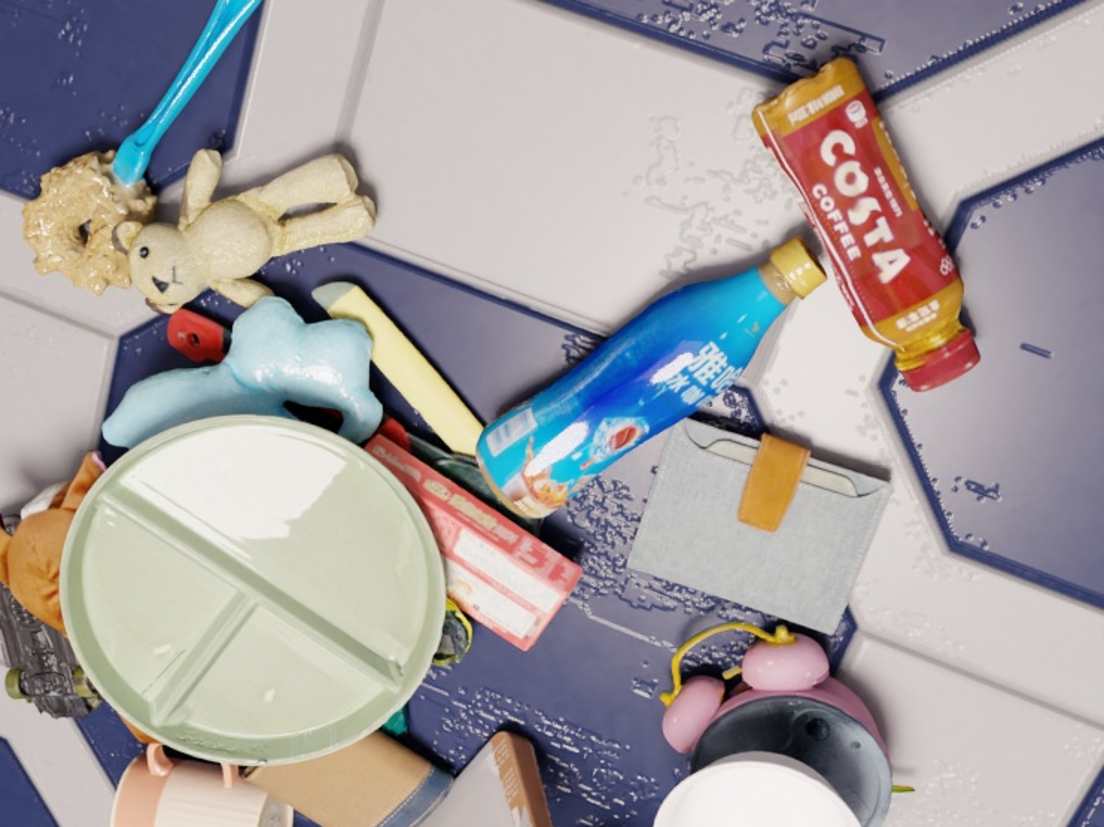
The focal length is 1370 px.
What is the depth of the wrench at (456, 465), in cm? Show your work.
Edges: (168, 321), (543, 522)
Real size across the view ≈ 26.7 cm
Apparent size = √((543 − 168)² + (522 − 321)²) = 425 px
Depth = focal length × real size / apparent size = 1370 × 26.7 / 425 = 86.1 cm
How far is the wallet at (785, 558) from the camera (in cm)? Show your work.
Edges: (650, 490), (863, 560)
Real size across the view ≈ 13.2 cm
Apparent size = √((863 − 650)² + (560 − 490)²) = 224 px
Depth = focal length × real size / apparent size = 1370 × 13.2 / 224 = 80.7 cm
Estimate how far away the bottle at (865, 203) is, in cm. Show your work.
Edges: (797, 82), (949, 382)
Real size across the view ≈ 17.7 cm
Apparent size = √((949 − 797)² + (382 − 82)²) = 336 px
Depth = focal length × real size / apparent size = 1370 × 17.7 / 336 = 72.2 cm
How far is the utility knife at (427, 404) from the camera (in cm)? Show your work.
Edges: (346, 281), (530, 530)
Real size across the view ≈ 19.0 cm
Apparent size = √((530 − 346)² + (530 − 281)²) = 310 px
Depth = focal length × real size / apparent size = 1370 × 19.0 / 310 = 84.0 cm
